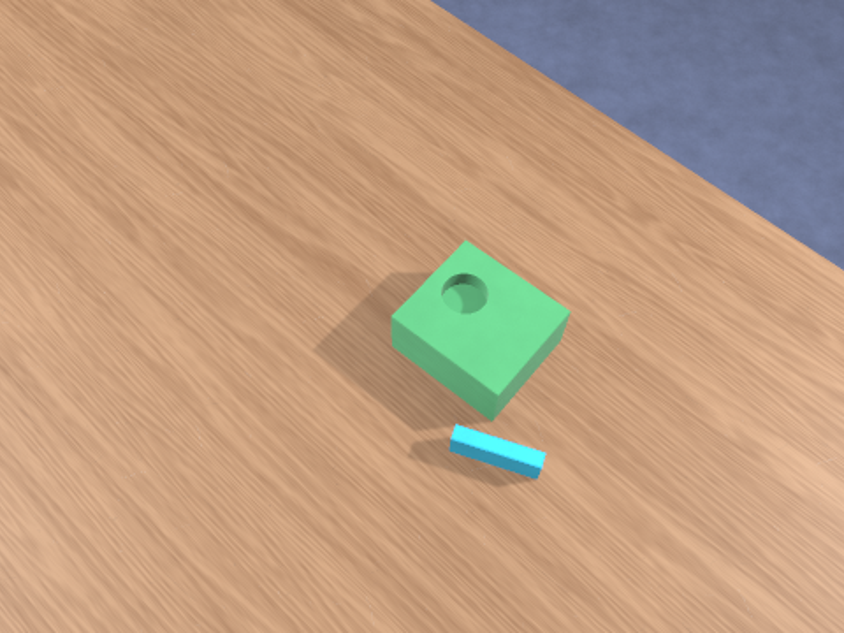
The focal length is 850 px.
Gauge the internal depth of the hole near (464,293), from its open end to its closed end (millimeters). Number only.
13

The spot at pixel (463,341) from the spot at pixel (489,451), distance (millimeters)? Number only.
67

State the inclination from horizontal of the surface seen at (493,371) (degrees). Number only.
0

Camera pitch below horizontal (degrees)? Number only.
61

